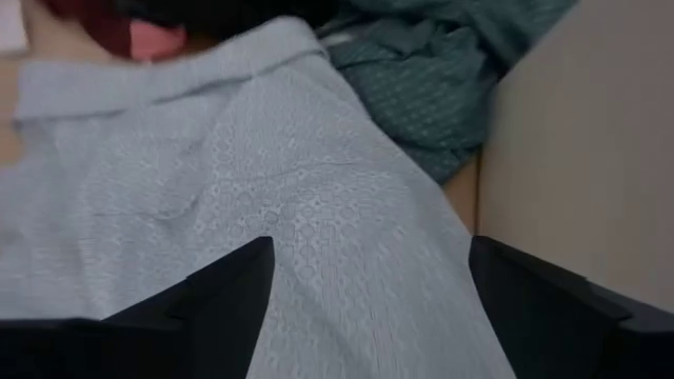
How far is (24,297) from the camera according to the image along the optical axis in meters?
0.233

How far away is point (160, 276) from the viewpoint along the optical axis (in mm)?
207

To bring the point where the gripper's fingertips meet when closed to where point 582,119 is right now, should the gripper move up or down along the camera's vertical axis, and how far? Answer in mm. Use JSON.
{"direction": "up", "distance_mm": 60}

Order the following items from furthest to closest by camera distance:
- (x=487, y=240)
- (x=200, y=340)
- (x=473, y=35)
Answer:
(x=473, y=35) > (x=487, y=240) > (x=200, y=340)

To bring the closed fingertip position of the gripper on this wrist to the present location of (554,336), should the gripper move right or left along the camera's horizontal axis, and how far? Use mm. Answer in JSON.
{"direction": "right", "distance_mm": 34}

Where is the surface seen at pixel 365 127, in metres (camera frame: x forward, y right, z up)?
(0.250, 0.020, 0.046)

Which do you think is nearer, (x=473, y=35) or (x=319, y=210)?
(x=319, y=210)

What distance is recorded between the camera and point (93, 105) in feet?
0.900

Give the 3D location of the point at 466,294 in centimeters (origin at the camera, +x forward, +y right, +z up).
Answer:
(17.5, 6.5, -5.3)

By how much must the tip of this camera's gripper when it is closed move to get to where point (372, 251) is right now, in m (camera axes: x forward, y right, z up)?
(0.071, 0.007, -0.013)

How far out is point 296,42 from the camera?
0.866 feet

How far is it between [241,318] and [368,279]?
0.331 ft

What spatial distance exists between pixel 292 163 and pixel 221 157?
0.169 ft

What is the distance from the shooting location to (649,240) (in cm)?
14.7

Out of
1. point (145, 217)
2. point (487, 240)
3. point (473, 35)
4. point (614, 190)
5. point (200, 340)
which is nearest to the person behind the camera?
point (200, 340)

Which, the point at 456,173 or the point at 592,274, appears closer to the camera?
the point at 592,274

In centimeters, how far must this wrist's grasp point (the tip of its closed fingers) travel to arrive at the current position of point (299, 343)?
8.6

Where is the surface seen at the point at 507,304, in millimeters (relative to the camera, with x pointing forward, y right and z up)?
(85, 42, -29)

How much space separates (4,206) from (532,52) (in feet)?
1.341

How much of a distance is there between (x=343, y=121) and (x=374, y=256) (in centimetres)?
11.2

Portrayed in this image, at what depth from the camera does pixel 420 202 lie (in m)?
0.211

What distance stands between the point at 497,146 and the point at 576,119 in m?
0.082

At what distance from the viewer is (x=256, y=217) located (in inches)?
7.92

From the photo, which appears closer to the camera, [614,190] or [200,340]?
[200,340]

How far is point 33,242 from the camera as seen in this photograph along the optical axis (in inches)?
9.38

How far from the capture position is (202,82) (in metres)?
0.263
